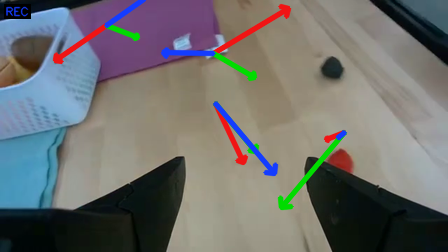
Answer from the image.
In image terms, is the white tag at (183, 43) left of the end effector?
yes
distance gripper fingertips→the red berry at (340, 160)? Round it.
5 inches
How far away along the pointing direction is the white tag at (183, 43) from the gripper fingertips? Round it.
10 inches
